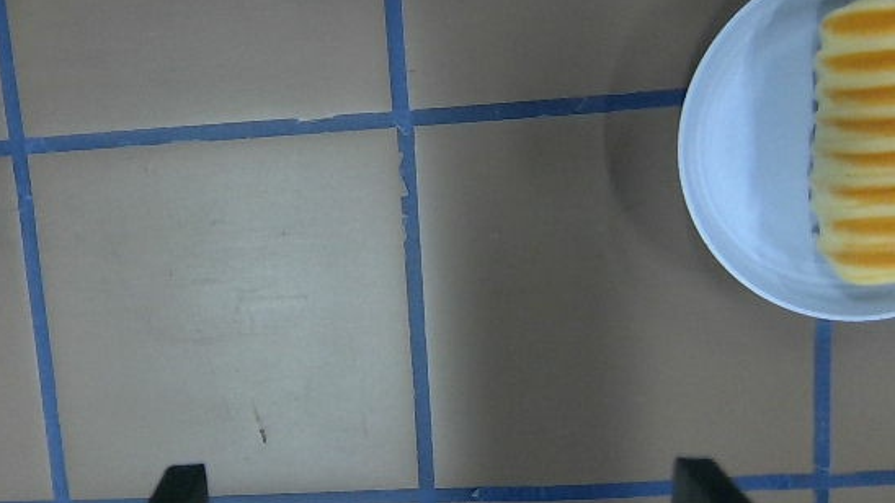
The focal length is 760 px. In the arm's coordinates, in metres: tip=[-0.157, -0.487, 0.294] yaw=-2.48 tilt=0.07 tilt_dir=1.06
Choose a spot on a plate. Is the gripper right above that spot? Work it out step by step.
Plate: at (748, 160)
Where the gripper would land: (428, 233)
Error right in the image ≈ 0.186 m
Error up in the image ≈ 0.045 m
Image right, in the arm's axes = (cos(yaw), sin(yaw)) = (cos(-2.48), sin(-2.48)) = (-0.789, -0.614)
Image up, in the arm's axes = (-sin(yaw), cos(yaw)) = (0.614, -0.789)
Move = error right × image right + error up × image up = 0.186 × (-0.789, -0.614) + 0.045 × (0.614, -0.789) = (-0.119, -0.150) m
New position = tip + move = (-0.157, -0.487) + (-0.119, -0.150) = (-0.276, -0.637) m
Length of the move = √((-0.119)² + (-0.150)²) = 0.191 m
Lined up (within 0.02 m)? 0.191 ≥ 0.02, so no
